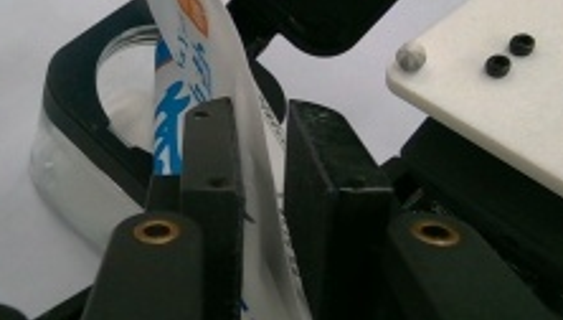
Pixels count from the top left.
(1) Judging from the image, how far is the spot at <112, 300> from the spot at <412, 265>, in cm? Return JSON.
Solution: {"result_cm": 3.6}
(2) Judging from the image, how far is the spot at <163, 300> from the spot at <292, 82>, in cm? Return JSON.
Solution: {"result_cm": 28.2}
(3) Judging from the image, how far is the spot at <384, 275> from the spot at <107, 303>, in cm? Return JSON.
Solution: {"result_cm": 3.9}
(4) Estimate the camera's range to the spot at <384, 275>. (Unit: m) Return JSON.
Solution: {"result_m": 0.079}
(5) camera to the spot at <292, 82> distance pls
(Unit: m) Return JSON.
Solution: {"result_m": 0.334}
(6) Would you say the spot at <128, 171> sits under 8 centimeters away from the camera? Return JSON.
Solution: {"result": false}
